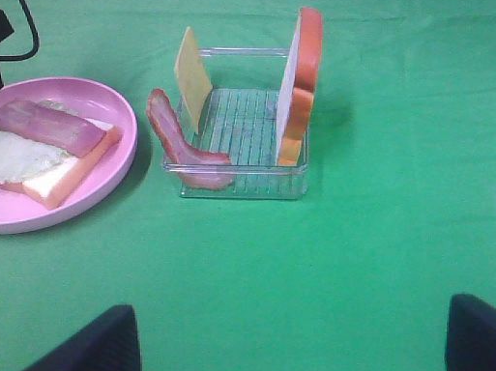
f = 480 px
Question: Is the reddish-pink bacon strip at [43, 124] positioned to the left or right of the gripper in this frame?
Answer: Going by the photo, left.

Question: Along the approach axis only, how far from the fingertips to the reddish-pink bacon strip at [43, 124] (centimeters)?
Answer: Looks like 38.0 cm.

